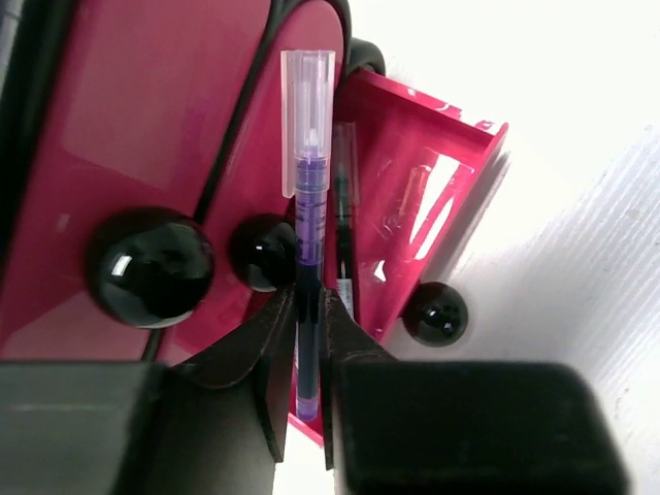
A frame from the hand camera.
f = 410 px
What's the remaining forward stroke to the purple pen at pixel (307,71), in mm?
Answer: 28 mm
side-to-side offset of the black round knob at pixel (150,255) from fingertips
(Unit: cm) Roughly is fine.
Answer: Left 3 cm
